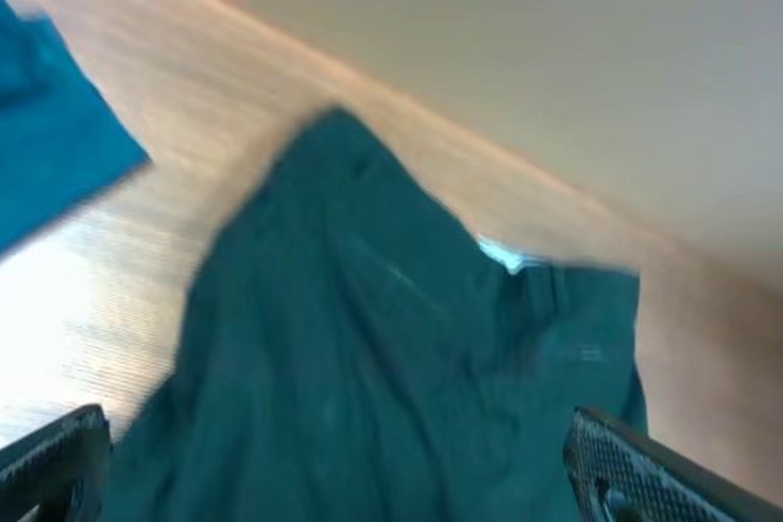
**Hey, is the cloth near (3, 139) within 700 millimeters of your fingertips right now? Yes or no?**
Yes

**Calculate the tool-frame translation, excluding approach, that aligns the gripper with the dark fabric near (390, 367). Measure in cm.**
4 centimeters to the right, 18 centimeters down

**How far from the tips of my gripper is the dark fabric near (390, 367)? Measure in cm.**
30 centimeters

